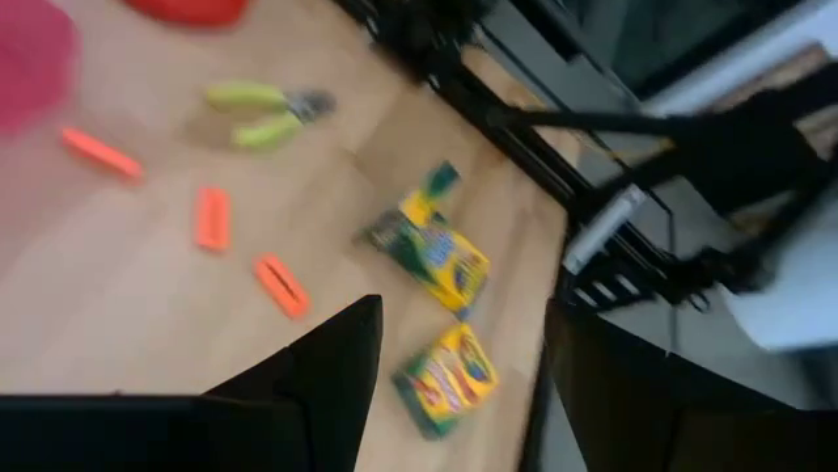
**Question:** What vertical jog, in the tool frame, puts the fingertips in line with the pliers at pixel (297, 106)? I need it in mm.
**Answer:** It's 35 millimeters up.

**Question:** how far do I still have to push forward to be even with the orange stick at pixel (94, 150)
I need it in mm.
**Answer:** Still 227 millimeters.

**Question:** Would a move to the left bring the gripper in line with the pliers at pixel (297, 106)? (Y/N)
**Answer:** Y.

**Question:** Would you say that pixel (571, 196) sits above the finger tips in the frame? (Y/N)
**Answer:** Y.

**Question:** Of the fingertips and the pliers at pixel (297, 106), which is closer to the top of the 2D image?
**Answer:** The pliers at pixel (297, 106) is closer to the top edge than the fingertips.

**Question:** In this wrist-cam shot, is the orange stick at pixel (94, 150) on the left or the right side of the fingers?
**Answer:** Going by the photo, left.

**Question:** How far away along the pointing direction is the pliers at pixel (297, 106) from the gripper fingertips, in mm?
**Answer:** Approx. 377 millimeters.

